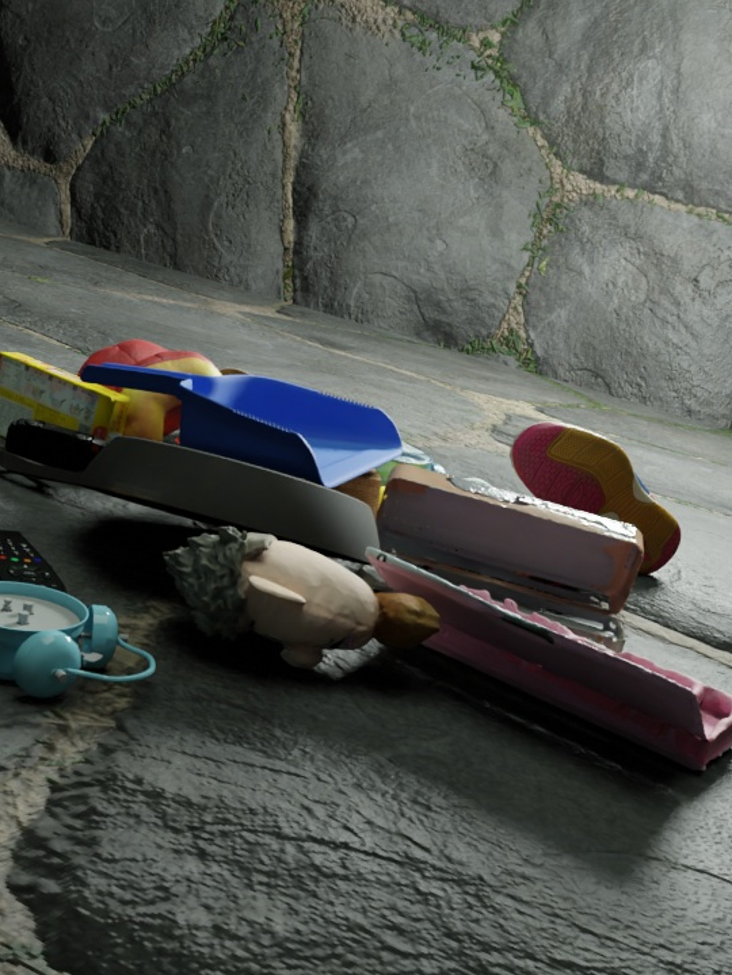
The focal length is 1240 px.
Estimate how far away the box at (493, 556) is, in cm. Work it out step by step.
Endpoints: (377, 515), (631, 588)
Physical size ≈ 21.2 cm
Apparent size = √((631 - 377)² + (588 - 515)²) = 264 px
Distance = focal length · physical size / apparent size = 1240 · 21.2 / 264 = 99.6 cm
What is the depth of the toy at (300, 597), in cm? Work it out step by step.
Endpoints: (166, 553), (412, 645)
Physical size ≈ 16.5 cm
Apparent size = √((412 - 166)² + (645 - 553)²) = 263 px
Distance = focal length · physical size / apparent size = 1240 · 16.5 / 263 = 77.8 cm
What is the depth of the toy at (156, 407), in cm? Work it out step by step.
Endpoints: (78, 371), (220, 371)
Physical size ≈ 13.7 cm
Apparent size = 220 - 78 = 142 px
Distance = focal length · physical size / apparent size = 1240 · 13.7 / 142 = 119.6 cm
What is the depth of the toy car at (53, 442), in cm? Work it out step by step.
Endpoints: (7, 430), (96, 456)
Physical size ≈ 7.9 cm
Apparent size = √((96 - 7)² + (456 - 430)²) = 93 px
Distance = focal length · physical size / apparent size = 1240 · 7.9 / 93 = 105.3 cm
